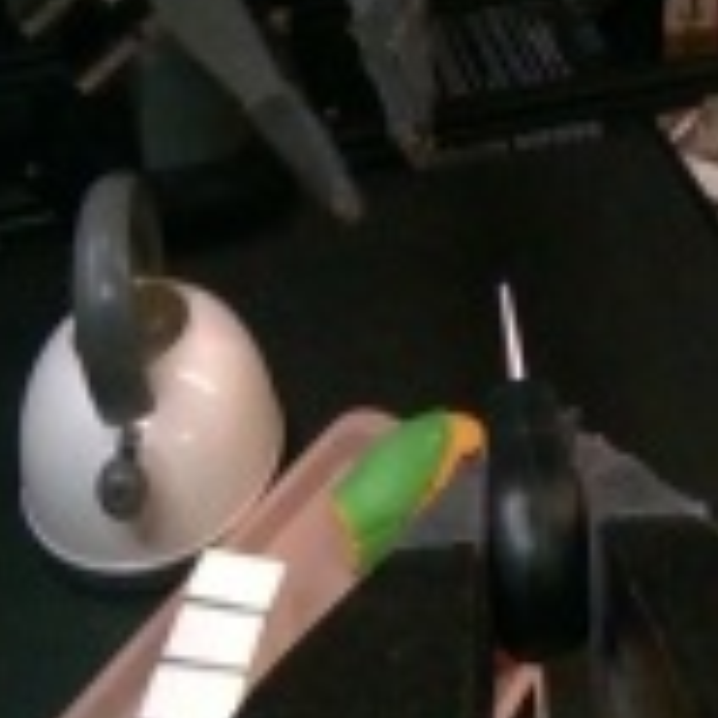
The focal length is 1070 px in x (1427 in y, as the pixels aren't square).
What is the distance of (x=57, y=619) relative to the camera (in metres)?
0.488

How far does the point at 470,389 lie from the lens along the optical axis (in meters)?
0.553

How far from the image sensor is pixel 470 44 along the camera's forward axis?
31.98 inches

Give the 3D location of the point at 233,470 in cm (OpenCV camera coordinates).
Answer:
(-5.5, 3.8, 49.5)

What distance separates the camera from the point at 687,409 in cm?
52.6

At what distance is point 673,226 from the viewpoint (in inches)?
24.72

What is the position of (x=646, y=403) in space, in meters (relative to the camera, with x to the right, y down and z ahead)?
(0.148, 0.017, 0.531)

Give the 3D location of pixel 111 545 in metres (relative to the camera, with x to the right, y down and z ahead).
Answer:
(-0.105, 0.061, 0.483)

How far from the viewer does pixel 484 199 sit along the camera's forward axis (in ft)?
2.173

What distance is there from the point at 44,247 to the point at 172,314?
0.201 m

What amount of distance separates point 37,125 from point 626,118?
0.408m

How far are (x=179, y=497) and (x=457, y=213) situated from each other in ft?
0.822

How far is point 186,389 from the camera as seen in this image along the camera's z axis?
48.7 cm

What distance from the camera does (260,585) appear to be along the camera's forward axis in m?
0.436

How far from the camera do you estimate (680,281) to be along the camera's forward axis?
594mm
